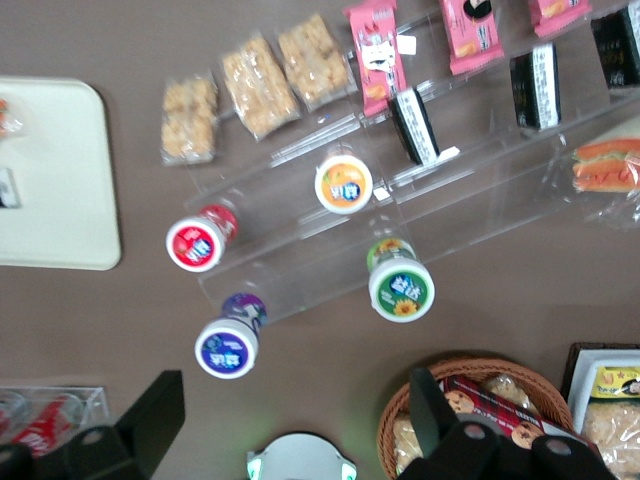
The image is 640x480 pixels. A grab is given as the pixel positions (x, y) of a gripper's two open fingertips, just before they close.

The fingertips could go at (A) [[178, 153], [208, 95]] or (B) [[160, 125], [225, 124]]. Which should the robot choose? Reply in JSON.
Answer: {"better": "B", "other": "too_narrow"}

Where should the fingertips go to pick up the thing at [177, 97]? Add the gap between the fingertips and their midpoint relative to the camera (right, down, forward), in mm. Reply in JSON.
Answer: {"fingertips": [[161, 121], [224, 120]], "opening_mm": 83, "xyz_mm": [-170, -155, 495]}

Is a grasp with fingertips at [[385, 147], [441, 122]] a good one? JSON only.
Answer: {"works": true}

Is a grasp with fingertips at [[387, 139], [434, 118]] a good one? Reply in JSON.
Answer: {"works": true}

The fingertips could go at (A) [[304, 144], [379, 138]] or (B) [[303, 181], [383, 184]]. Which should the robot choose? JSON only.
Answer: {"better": "B", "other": "slips"}

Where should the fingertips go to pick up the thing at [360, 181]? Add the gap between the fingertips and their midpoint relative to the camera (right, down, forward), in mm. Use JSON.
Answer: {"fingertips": [[307, 182], [380, 178]], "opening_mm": 74, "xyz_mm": [20, -61, 394]}

